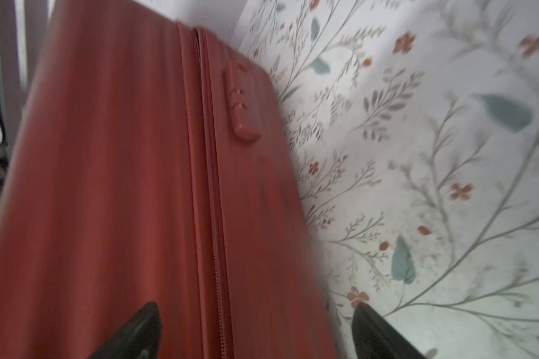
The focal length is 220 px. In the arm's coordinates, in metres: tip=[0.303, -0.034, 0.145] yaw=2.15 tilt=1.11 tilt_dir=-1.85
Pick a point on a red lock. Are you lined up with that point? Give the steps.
Red lock: pixel (242, 103)
Where the gripper would land if lowered straight down: (388, 295)
Gap right in the picture ≈ -0.057 m
Gap up in the picture ≈ 0.146 m
Picture right, in the arm's axes = (cos(yaw), sin(yaw)) = (cos(2.15), sin(2.15)) = (-0.547, 0.837)
Picture up, in the arm's axes = (-sin(yaw), cos(yaw)) = (-0.837, -0.547)
Move = gap right × picture right + gap up × picture up = -0.057 × (-0.547, 0.837) + 0.146 × (-0.837, -0.547) = (-0.091, -0.128) m
Target = tip + move = (0.303, -0.034) + (-0.091, -0.128) = (0.212, -0.162) m
Length of the move = √((-0.091)² + (-0.128)²) = 0.157 m
Lined up (within 0.02 m)? 0.157 ≥ 0.02, so no
